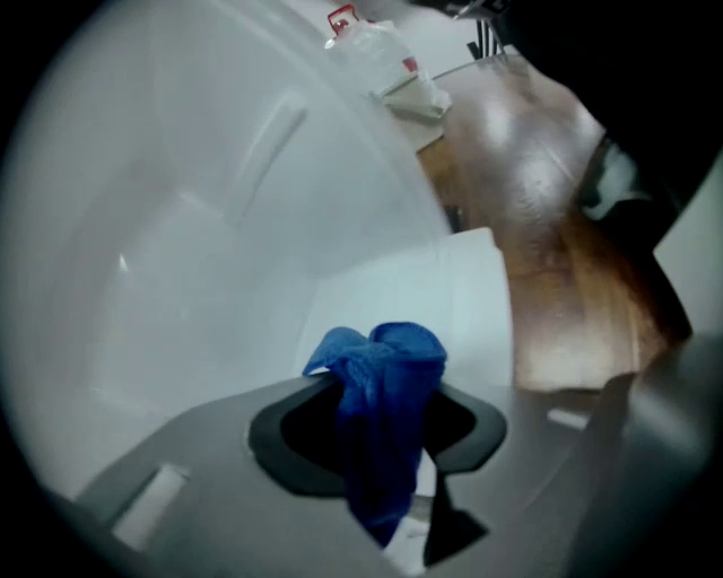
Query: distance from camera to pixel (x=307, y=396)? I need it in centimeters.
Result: 6.7 cm.
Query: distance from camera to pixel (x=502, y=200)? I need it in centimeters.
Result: 18.3 cm.
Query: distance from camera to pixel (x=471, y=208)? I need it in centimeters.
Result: 20.9 cm.
